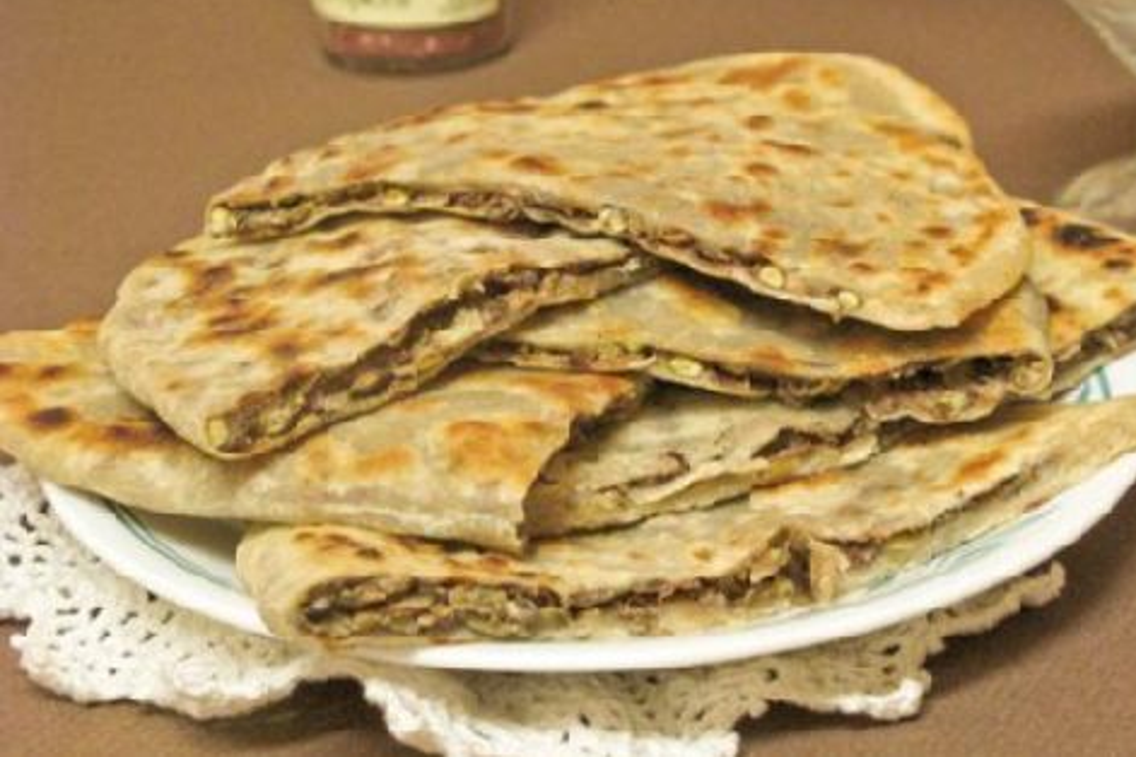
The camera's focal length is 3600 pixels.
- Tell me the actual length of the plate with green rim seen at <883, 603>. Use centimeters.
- 19.1 centimeters
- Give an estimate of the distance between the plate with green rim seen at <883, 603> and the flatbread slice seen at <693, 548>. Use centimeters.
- 3.8 centimeters
